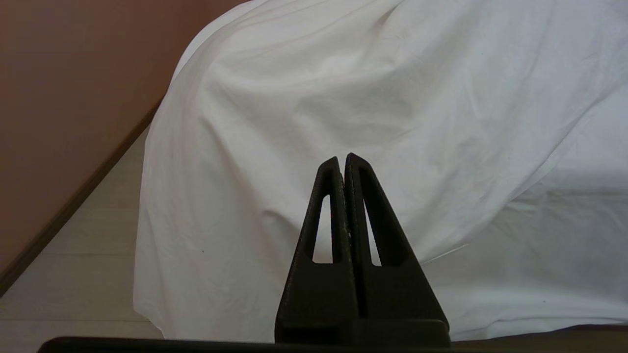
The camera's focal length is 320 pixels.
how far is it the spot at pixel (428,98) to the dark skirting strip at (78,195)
about 1.215 m
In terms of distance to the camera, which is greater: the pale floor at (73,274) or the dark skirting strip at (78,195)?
the dark skirting strip
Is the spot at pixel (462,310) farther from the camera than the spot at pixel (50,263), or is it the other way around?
the spot at pixel (50,263)
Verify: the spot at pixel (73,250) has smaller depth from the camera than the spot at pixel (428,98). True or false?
false
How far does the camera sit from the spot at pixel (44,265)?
about 0.914 m
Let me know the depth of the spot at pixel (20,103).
about 0.892 m
